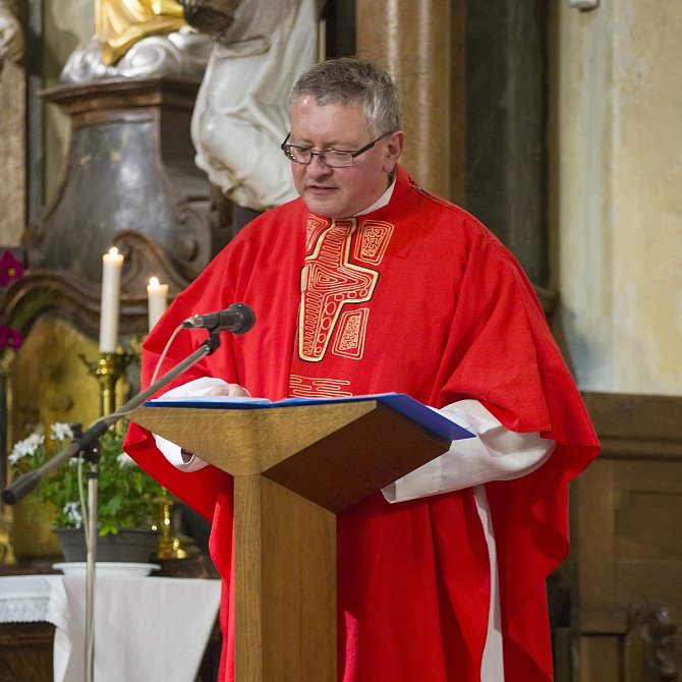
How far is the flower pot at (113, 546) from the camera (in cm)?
893.0
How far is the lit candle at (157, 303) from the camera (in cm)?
941.4
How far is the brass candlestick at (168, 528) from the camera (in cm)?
937.5
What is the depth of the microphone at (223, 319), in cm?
526.2
